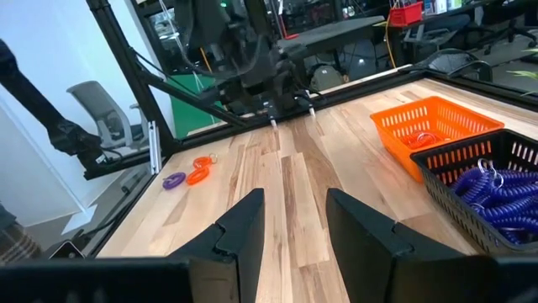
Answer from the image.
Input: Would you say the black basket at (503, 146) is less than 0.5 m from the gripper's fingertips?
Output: yes
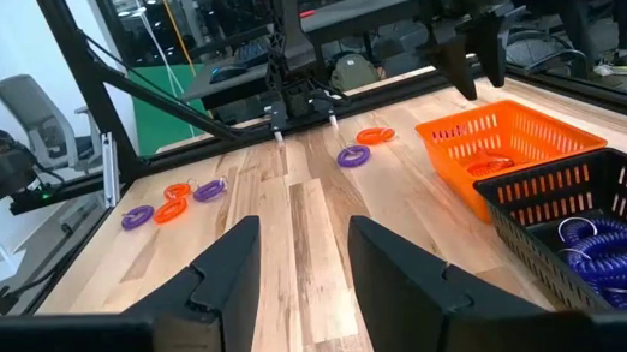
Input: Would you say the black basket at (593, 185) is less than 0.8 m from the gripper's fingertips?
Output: yes
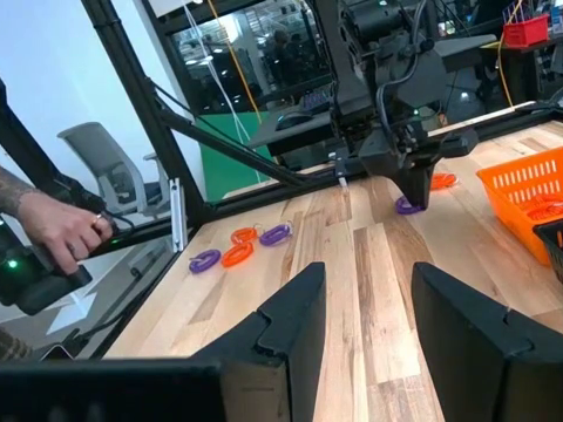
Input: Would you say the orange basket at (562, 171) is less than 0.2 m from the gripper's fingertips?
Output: no
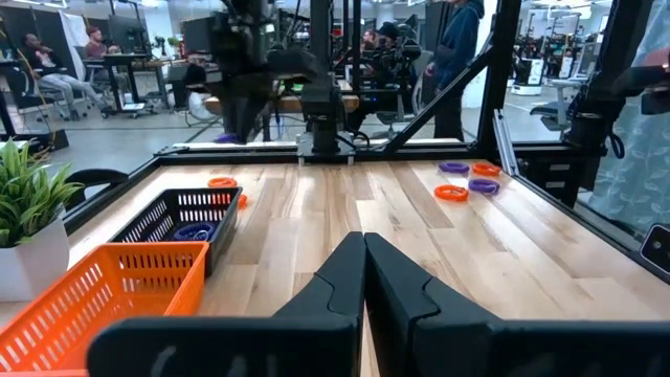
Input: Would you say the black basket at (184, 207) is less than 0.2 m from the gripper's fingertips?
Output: no
